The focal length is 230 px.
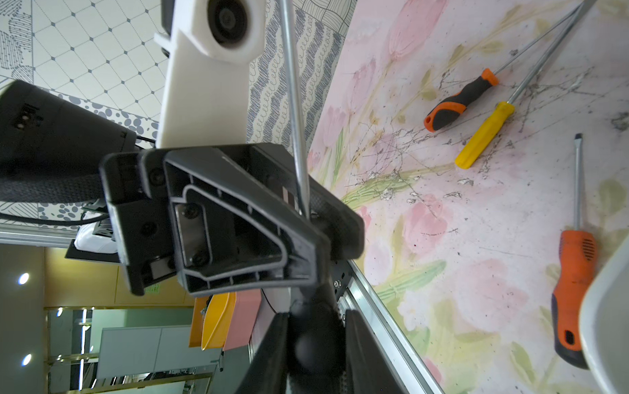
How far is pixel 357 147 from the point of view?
45.0 centimetres

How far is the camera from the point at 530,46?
0.221m

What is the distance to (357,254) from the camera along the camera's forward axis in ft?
0.303

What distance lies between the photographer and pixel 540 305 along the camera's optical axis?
7.43 inches

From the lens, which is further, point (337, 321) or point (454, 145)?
point (454, 145)

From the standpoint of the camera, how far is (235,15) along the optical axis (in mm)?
105

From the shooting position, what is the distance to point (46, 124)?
0.411 feet

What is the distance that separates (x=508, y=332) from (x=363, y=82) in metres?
0.431

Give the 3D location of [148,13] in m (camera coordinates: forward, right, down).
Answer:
(0.468, -0.347, -0.356)

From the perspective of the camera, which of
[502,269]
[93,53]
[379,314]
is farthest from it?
[93,53]

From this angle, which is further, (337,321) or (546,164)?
(546,164)

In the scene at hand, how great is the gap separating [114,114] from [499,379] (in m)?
0.771

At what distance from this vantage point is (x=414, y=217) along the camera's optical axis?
0.309m

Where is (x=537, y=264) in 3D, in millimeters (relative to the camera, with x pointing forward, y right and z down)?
(194, 189, 54)

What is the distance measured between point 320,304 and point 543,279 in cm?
21.7

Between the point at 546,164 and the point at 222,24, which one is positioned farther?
the point at 546,164

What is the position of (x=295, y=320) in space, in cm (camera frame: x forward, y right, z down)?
(8.2, -0.7, 4.1)

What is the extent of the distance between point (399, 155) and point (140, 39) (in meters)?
0.579

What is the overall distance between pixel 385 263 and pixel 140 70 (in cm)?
63.1

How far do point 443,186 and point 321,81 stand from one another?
0.485 meters

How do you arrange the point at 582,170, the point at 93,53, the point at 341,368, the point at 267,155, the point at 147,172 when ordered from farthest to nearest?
1. the point at 93,53
2. the point at 582,170
3. the point at 267,155
4. the point at 147,172
5. the point at 341,368

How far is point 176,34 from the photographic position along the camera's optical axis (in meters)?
0.099

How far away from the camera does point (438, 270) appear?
0.879ft
